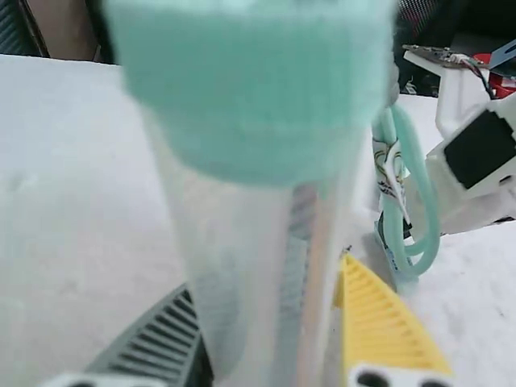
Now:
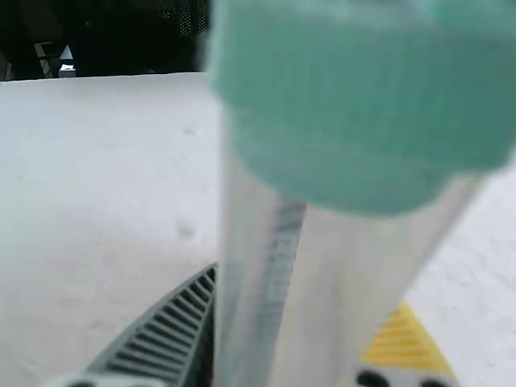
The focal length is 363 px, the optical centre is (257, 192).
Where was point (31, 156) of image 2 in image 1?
[121, 137]
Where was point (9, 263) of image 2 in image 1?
[90, 232]
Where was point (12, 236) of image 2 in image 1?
[96, 208]
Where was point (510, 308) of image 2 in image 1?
out of view
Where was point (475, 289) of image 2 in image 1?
out of view
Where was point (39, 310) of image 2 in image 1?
[111, 282]
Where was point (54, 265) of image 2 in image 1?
[129, 243]
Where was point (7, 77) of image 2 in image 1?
[95, 57]
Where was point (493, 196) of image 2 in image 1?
out of view
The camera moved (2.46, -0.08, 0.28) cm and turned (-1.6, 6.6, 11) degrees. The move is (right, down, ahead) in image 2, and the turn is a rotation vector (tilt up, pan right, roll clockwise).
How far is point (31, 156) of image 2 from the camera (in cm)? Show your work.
Match in image 1: (121, 137)
Lens distortion: small
Without the rotation = (121, 137) rotated by (1.6, -6.6, -11) degrees = (61, 156)
Disparity in x = 61 - 31 = 30 px
Pixels from centre = 61 - 257 = -196 px
Depth = (focal length × move right - pixels from centre × move ahead) / disparity = (363 × 2.46 - (-196) × 0.28) / 30 = (892.98 - (-54.88)) / 30 = 947.86 / 30 = 31.6 cm
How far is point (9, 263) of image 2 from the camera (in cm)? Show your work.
Match in image 1: (90, 232)
Lens distortion: small
Without the rotation = (90, 232) rotated by (1.6, -6.6, -11) degrees = (48, 261)
Disparity in x = 48 - 9 = 39 px
Pixels from centre = 48 - 257 = -209 px
Depth = (focal length × move right - pixels from centre × move ahead) / disparity = (363 × 2.46 - (-209) × 0.28) / 39 = (892.98 - (-58.52)) / 39 = 951.5 / 39 = 24.4 cm
